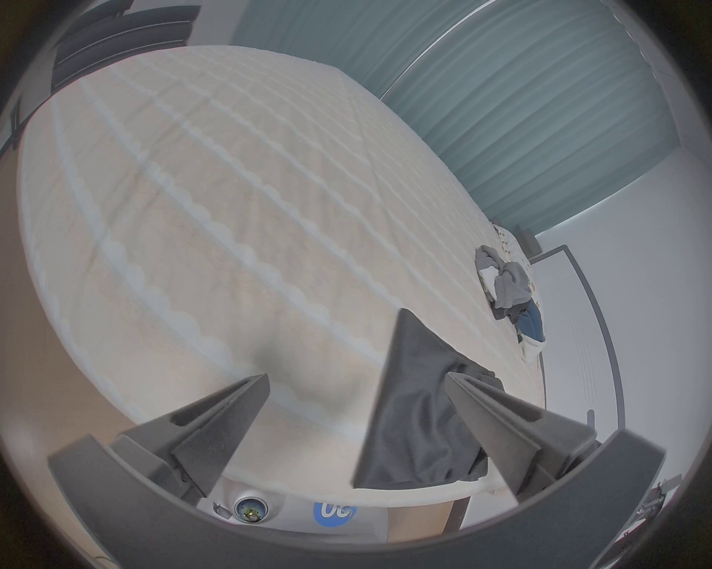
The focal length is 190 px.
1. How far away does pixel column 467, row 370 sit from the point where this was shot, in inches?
10.0
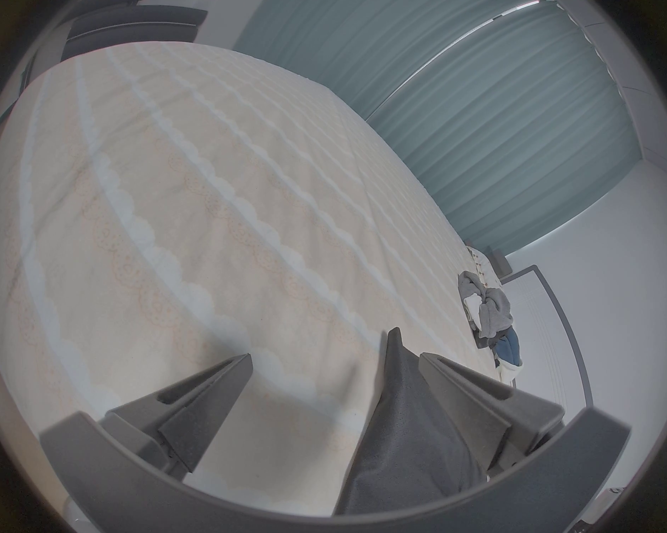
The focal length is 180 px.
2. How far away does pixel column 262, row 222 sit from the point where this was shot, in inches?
5.8
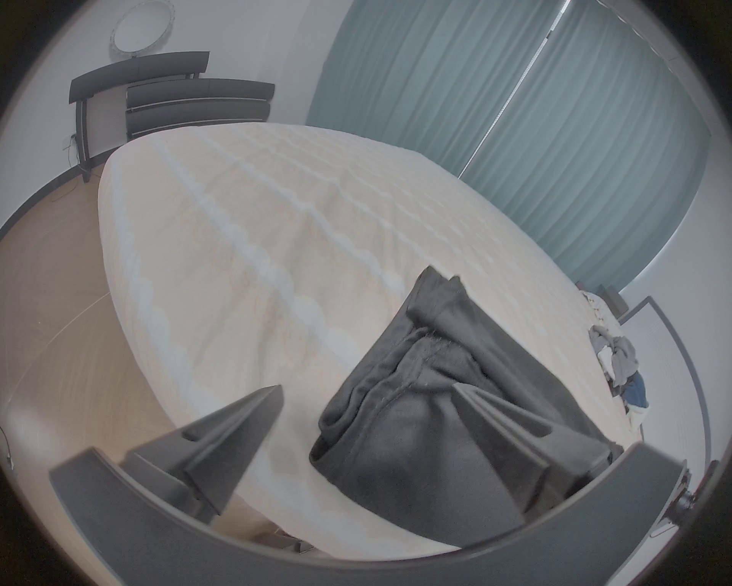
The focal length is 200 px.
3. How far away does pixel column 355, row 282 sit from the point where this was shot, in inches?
5.8
